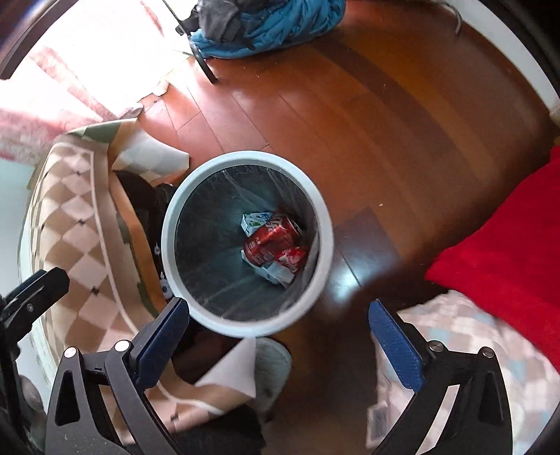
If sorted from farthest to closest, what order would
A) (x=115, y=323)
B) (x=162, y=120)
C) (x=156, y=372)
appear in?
(x=162, y=120)
(x=115, y=323)
(x=156, y=372)

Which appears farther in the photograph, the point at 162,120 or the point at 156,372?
the point at 162,120

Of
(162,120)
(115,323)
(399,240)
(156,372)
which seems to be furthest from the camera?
(162,120)

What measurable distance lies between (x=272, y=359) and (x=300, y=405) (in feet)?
0.650

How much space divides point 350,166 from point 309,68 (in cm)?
39.1

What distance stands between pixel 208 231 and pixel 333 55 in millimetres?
714

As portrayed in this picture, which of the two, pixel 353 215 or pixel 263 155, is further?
pixel 353 215

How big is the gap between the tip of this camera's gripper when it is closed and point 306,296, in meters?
0.117

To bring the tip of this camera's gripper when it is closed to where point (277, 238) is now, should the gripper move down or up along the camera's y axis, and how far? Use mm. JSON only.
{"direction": "up", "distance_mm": 35}

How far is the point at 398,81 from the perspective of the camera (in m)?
0.471

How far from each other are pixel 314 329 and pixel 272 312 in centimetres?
25.5

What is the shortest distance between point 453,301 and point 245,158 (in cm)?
34.2

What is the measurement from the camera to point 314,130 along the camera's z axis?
1.727ft

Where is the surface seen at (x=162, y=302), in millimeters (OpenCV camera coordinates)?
(-218, 123, 357)

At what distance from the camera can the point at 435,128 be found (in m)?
0.437

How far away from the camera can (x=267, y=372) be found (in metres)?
0.444

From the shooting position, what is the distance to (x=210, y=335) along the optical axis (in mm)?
456

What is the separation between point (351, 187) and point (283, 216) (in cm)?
20.7

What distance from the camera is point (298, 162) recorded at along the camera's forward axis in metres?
0.530

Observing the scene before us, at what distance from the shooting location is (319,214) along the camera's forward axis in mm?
237

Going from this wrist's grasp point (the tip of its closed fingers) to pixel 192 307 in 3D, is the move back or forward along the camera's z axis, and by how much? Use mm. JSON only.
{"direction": "forward", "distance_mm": 147}

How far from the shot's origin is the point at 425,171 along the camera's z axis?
0.444 meters

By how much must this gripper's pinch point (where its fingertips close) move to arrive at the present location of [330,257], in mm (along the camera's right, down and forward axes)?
(57, -15, 103)

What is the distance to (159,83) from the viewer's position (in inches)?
26.28

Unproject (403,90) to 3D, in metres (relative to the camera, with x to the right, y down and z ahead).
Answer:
(0.390, -0.457, 0.466)

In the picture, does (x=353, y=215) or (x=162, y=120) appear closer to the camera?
(x=353, y=215)

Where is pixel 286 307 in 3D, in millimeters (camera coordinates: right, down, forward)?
(11, 90, 270)
